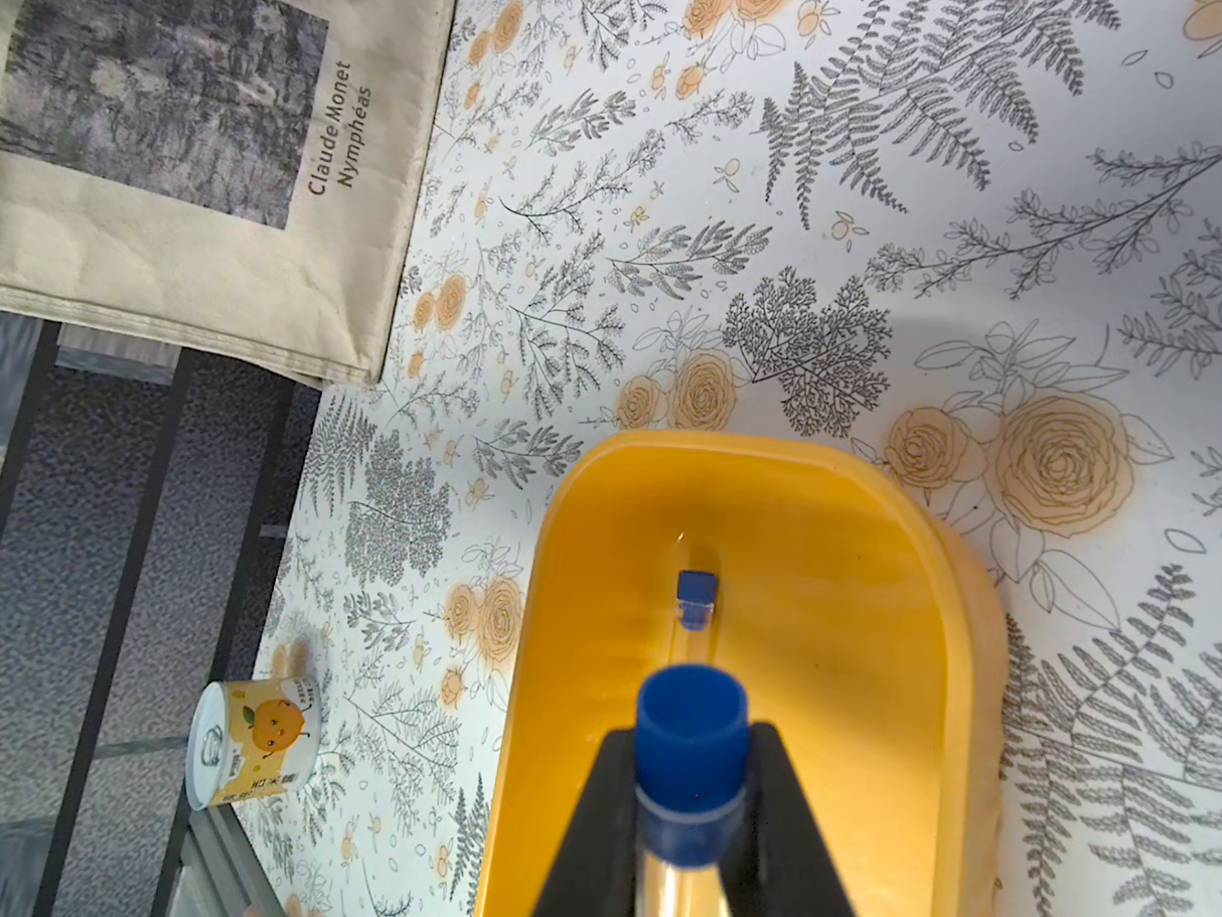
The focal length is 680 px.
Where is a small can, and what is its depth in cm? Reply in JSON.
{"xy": [252, 737], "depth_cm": 45.5}
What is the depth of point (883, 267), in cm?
25.6
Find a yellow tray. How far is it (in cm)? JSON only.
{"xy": [863, 636], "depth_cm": 22.9}
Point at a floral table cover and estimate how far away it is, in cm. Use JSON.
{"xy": [916, 158], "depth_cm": 25.6}
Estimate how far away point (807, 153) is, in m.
0.29
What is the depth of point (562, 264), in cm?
39.9
